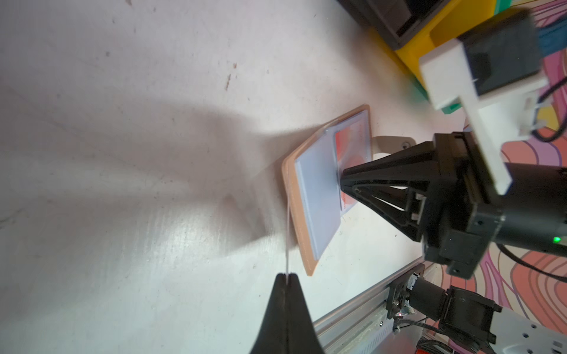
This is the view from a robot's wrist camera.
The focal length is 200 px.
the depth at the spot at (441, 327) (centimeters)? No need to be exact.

Roughly 37 cm.

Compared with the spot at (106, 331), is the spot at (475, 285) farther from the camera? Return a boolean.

True

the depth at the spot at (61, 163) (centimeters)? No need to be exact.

9 cm or so.

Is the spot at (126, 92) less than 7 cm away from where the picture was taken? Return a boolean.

False

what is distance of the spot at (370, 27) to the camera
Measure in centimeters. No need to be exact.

Roughly 21 cm.

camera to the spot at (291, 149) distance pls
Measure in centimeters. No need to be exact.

Approximately 17 cm.

